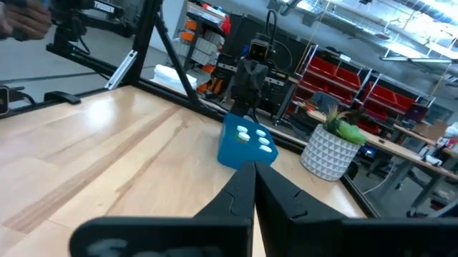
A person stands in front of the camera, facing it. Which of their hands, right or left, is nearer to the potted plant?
left
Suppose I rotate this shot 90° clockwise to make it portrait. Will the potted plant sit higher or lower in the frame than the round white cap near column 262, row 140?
lower
